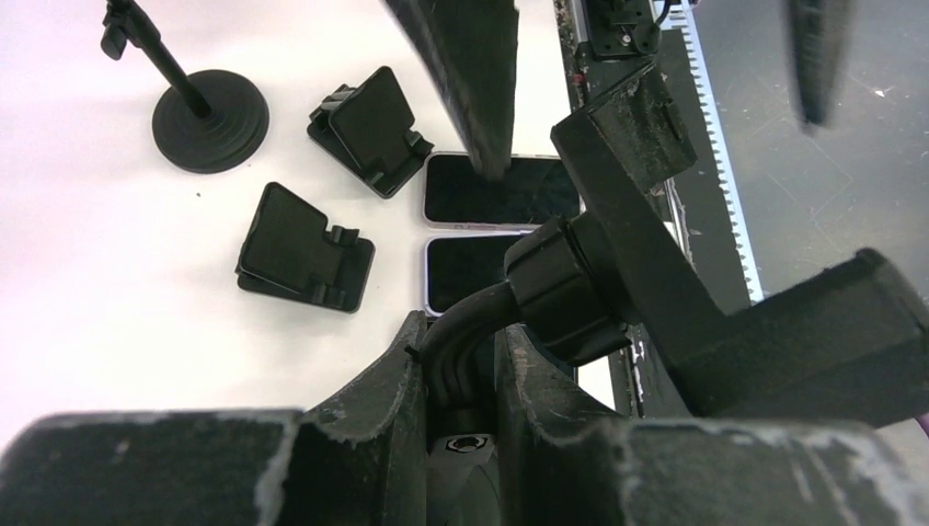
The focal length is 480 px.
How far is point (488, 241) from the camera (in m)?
0.434
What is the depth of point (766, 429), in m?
0.034
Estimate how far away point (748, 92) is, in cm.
48.4
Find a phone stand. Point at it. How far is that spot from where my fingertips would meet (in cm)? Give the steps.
Where the fingertips would meet: pixel (465, 324), depth ≈ 14.9 cm
Phone stand: pixel (363, 119), depth ≈ 38.8 cm
Forward = object depth − fingertip depth = 38.8 − 14.9 = 23.9 cm
Right of the fingertips ≈ -8.7 cm
Down from the fingertips ≈ -13.7 cm
Distance = √(forward² + right² + down²) = √(23.9² + (-8.7)² + (-13.7)²) = 28.9 cm
